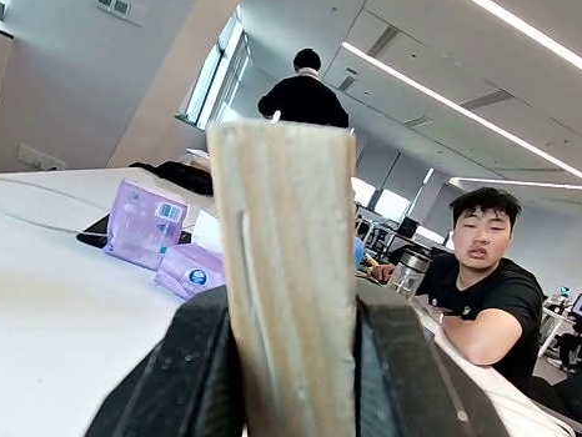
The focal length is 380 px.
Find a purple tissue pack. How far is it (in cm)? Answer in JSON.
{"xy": [144, 225], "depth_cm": 52.3}
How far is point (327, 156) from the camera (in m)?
0.07
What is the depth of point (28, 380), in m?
0.26
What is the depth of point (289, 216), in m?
0.07
